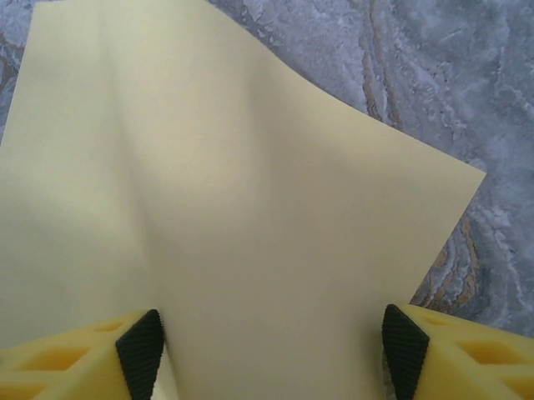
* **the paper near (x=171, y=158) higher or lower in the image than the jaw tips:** higher
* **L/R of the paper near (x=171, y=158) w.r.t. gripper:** left
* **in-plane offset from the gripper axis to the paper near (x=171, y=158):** 3 cm to the left, 4 cm up
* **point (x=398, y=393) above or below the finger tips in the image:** below
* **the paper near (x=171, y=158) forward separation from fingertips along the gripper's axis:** 4 cm
